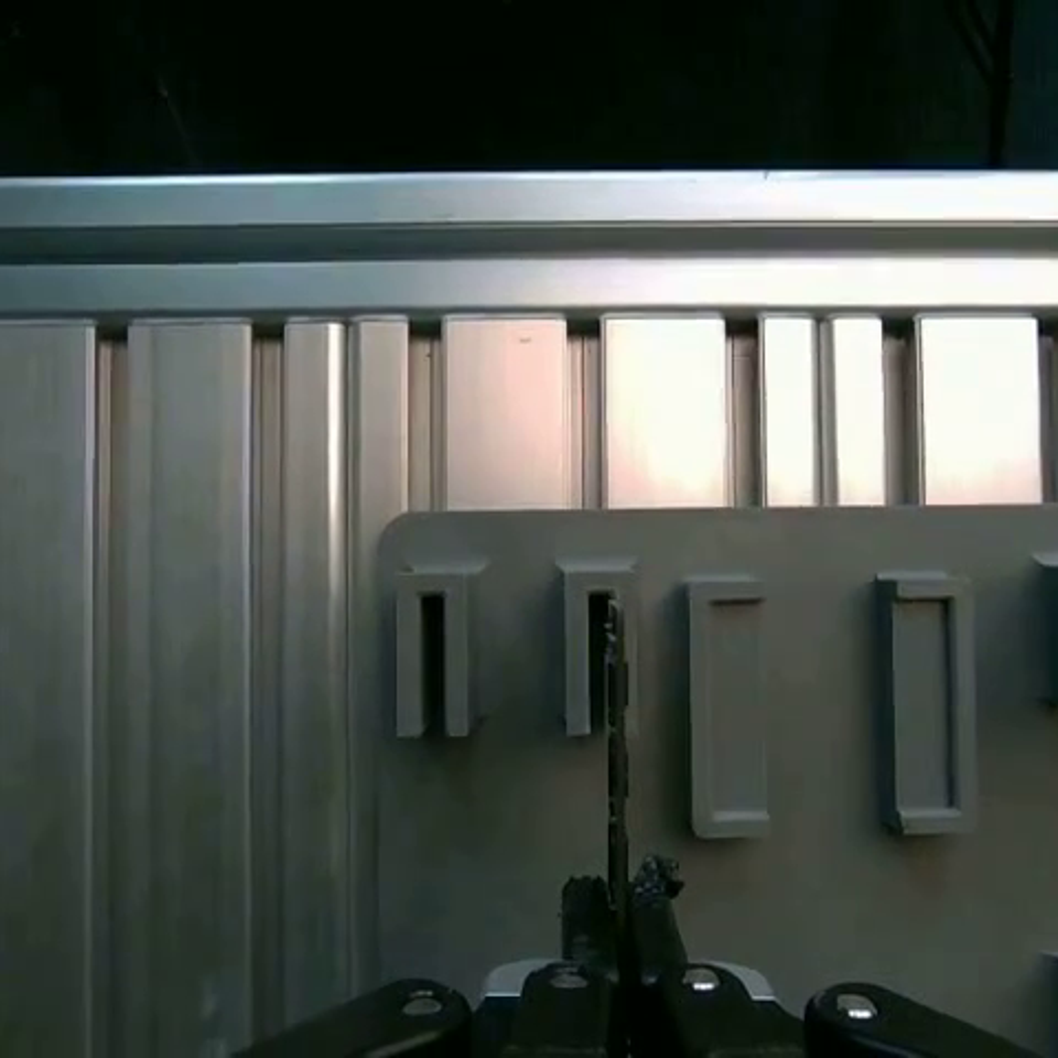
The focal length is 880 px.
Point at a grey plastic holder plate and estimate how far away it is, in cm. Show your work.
Location: (924, 827)
Edge pixels: (799, 509), (804, 996)
Span in pixels = √((804 - 799)² + (996 - 509)²) = 487 px
Real span ≈ 11.7 cm
Depth = focal length · real span / span in pixels = 880 · 11.7 / 487 = 21.1 cm
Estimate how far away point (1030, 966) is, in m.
0.208
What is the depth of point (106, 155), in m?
1.039
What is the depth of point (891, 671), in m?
0.203
